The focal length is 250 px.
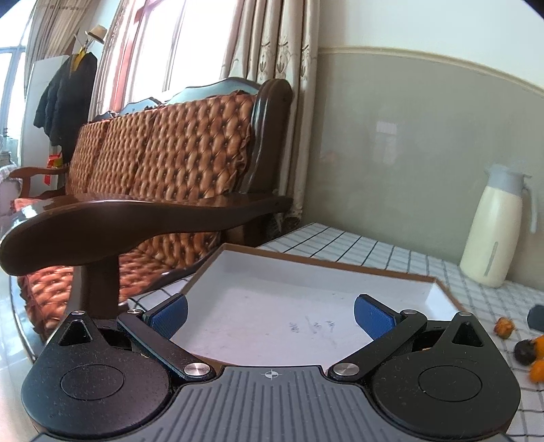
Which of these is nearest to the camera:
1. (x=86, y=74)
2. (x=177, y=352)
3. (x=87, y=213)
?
(x=177, y=352)

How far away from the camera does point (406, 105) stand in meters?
0.562

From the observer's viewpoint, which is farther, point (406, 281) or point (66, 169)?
point (66, 169)

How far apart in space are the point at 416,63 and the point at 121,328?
82.4cm

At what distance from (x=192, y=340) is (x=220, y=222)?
0.277m

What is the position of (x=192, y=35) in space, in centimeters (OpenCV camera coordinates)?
(-43.4, -108.3, 101.5)

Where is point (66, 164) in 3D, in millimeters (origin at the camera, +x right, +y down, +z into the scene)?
(-1666, -572, 1492)

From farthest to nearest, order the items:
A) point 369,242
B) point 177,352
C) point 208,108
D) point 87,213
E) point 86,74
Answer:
point 86,74
point 208,108
point 369,242
point 87,213
point 177,352

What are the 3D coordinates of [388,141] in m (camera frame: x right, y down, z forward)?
(0.321, -0.256, 0.616)

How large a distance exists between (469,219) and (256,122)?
2.058ft

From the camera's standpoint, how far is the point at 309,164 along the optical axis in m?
0.754

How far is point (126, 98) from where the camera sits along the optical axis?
143.5cm

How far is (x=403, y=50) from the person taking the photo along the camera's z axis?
0.518m

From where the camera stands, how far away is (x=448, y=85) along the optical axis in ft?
1.577

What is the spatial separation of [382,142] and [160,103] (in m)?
0.891

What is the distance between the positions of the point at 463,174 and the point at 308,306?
56.2cm

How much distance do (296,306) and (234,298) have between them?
0.263ft

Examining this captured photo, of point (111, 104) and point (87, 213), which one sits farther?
point (111, 104)

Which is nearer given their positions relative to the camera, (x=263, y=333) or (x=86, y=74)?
(x=263, y=333)

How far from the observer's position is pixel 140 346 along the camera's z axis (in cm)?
6.9

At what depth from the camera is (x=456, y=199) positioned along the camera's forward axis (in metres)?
0.541

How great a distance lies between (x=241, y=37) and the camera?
0.672 meters

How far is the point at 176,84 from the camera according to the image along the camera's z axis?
112.6 centimetres
